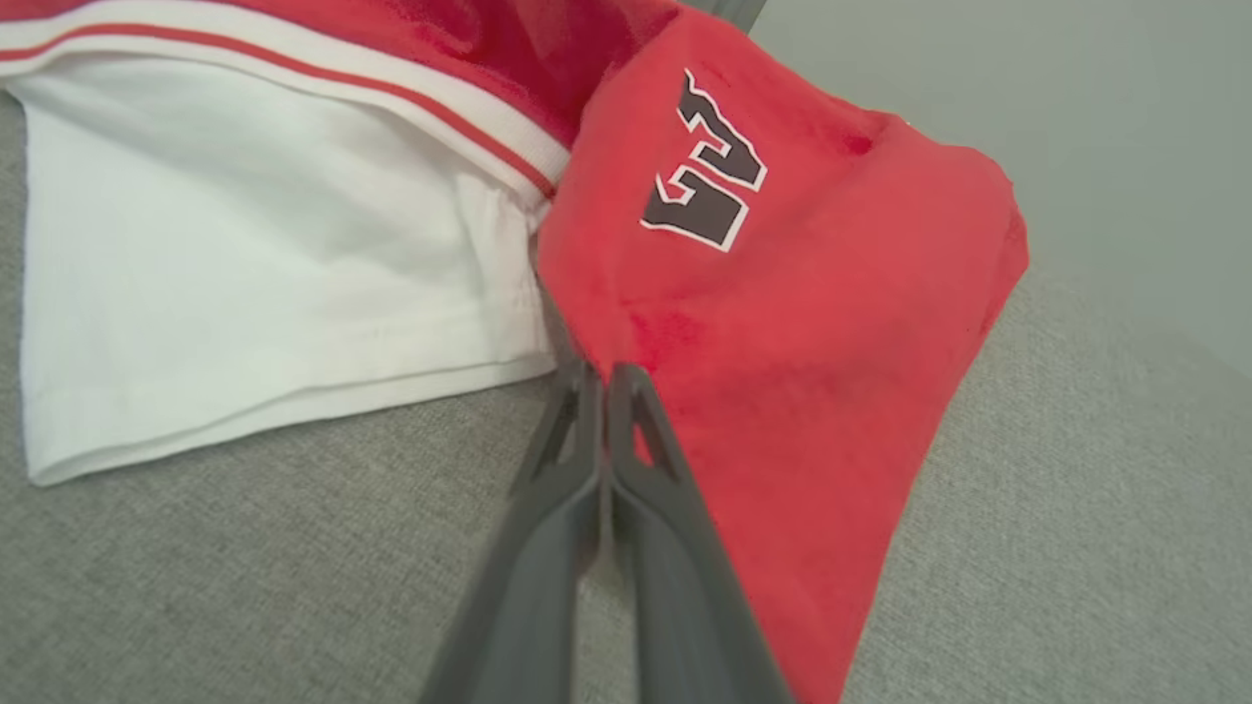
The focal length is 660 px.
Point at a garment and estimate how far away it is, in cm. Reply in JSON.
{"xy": [346, 72], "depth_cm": 16.5}
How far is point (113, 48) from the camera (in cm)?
16.0
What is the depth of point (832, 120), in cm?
27.3
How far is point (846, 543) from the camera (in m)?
0.166
